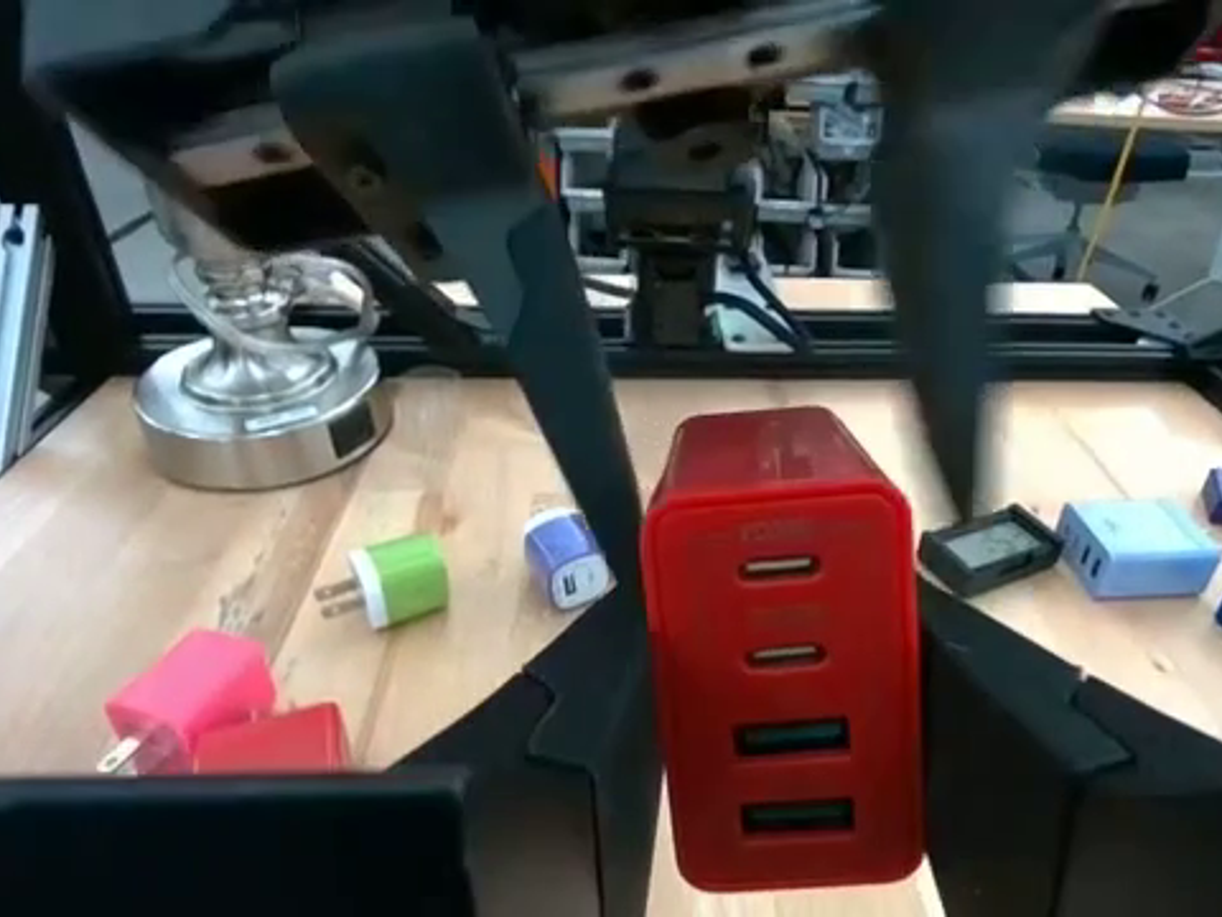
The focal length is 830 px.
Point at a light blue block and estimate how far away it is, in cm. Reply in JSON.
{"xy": [1141, 556], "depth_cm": 35.8}
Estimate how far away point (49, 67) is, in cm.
11.4
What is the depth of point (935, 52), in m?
0.110
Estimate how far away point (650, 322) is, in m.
0.518
